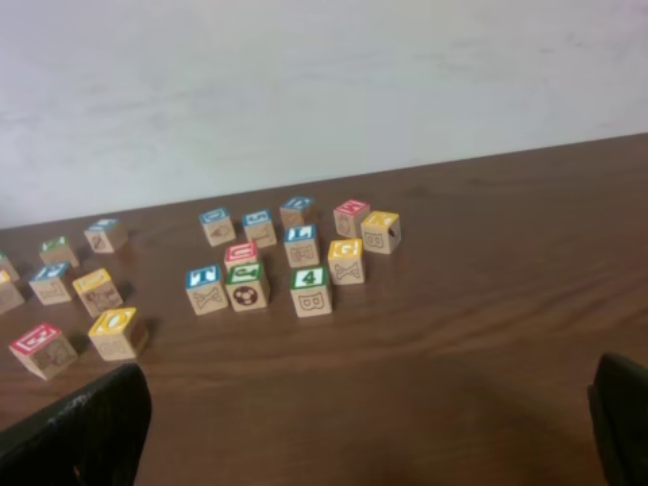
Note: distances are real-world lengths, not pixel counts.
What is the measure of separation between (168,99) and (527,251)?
0.47 meters

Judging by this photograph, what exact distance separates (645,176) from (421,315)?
355 millimetres

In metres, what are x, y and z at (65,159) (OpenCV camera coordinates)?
(-0.346, -0.112, 0.616)

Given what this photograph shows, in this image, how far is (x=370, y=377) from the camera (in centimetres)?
31.0

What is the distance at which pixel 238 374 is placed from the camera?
0.34 meters

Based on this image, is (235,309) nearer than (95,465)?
No

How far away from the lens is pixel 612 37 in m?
0.53

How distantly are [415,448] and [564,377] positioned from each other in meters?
0.11

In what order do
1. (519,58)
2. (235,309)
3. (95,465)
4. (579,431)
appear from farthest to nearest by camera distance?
(519,58) → (235,309) → (579,431) → (95,465)

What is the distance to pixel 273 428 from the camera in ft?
0.95

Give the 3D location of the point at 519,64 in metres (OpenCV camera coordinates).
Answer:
(0.253, -0.232, 0.544)

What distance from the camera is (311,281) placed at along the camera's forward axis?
0.37 m

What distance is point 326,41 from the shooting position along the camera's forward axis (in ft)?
1.76

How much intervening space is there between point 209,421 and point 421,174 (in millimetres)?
416

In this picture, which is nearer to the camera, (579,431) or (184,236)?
(579,431)

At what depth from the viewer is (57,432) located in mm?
72

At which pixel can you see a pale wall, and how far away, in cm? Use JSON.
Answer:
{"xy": [340, 81], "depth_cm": 56.0}

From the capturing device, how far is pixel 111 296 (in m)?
0.44
